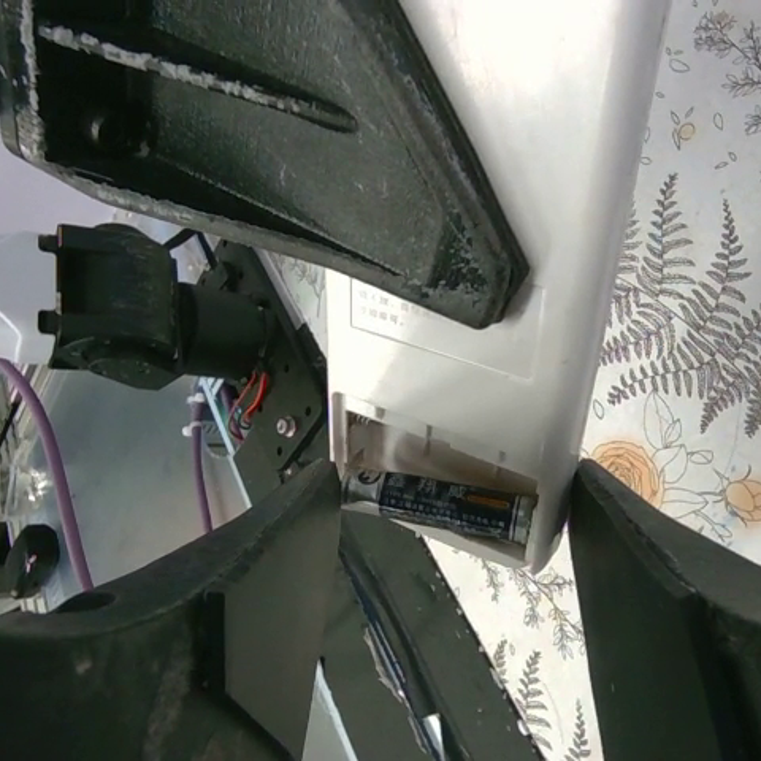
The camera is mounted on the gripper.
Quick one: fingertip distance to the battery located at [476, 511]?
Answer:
0.015 metres
